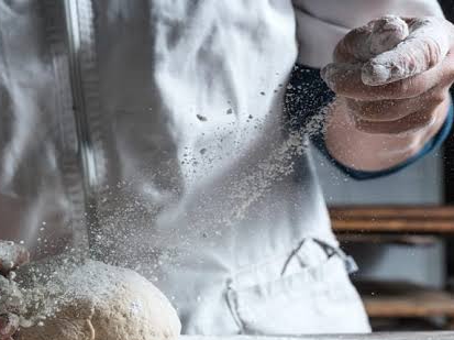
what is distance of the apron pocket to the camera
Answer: 140 centimetres
